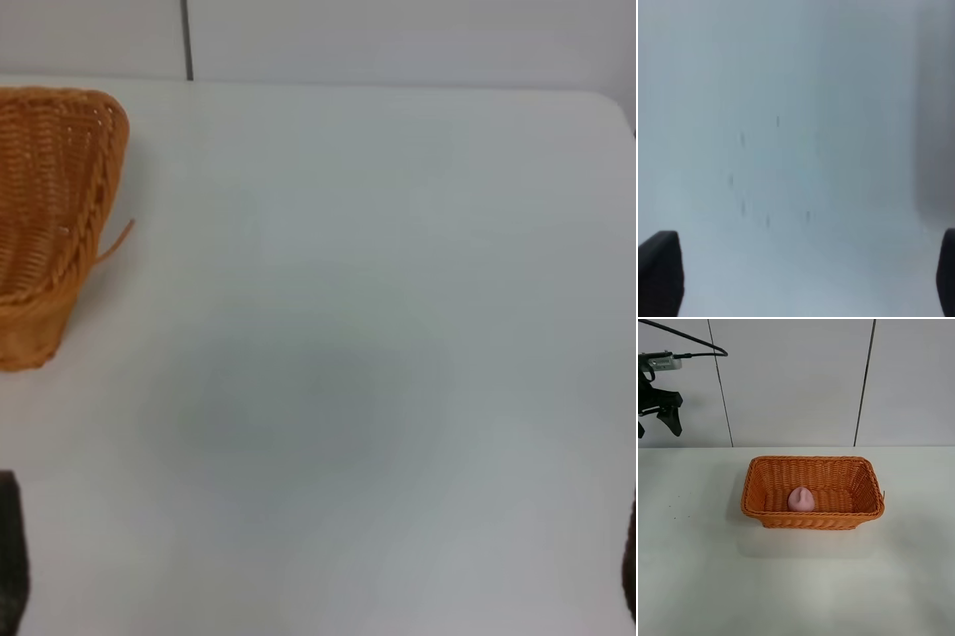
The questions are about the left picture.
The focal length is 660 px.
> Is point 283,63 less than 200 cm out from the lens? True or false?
True.
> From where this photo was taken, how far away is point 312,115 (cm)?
Somewhere near 63.5 cm.
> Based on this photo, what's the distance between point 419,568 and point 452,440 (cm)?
Somewhere around 8.0 cm.
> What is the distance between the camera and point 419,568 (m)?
I'd say 0.351 m.
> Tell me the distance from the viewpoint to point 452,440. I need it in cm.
I'd say 40.1 cm.
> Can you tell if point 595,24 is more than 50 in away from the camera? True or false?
False.
